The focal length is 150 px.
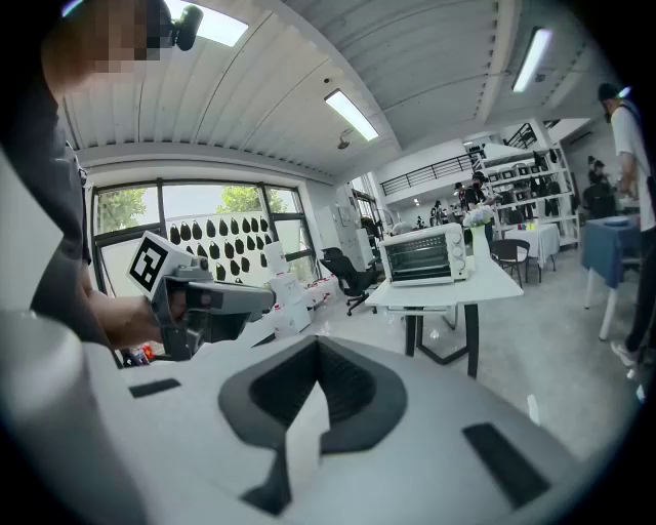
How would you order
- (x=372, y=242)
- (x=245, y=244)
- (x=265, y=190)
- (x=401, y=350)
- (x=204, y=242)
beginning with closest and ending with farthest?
(x=401, y=350) < (x=204, y=242) < (x=245, y=244) < (x=265, y=190) < (x=372, y=242)

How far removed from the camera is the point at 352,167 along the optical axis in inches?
140.94

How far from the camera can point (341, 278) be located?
7.015 feet

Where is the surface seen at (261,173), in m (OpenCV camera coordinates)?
(-1.012, -1.497, 2.326)

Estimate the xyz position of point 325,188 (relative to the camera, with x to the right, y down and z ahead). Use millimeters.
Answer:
(93, -1875, 3706)

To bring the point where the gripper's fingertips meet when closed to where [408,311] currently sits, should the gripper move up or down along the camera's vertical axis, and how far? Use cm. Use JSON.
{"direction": "down", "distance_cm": 15.7}

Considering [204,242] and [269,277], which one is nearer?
[204,242]

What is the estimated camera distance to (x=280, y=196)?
3.02 meters

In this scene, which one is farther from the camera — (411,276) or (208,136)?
(208,136)

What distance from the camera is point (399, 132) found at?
2.31 m

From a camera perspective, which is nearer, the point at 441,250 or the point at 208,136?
the point at 441,250

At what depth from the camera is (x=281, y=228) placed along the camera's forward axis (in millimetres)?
2956

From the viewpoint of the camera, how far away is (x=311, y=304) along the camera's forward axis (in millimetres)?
2644

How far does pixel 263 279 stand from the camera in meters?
2.51

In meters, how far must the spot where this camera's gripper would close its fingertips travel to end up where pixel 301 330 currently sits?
2.27

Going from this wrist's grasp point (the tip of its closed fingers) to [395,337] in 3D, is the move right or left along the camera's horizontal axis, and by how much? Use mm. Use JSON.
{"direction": "right", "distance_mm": 765}

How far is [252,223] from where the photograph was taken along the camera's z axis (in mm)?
2465

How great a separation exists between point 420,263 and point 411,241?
144 millimetres

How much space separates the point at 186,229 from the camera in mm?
1658

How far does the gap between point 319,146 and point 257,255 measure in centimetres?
226.9

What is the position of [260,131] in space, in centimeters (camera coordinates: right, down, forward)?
(-85.1, -182.7, 171.0)

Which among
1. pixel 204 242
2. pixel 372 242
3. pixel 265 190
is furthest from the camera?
pixel 372 242

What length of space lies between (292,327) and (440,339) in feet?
5.67

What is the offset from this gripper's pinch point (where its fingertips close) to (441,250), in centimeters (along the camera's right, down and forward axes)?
(62.6, -11.2, 58.0)

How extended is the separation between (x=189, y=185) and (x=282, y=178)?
5.407 feet

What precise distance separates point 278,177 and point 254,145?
779 mm

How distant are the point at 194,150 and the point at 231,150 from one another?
1.819ft
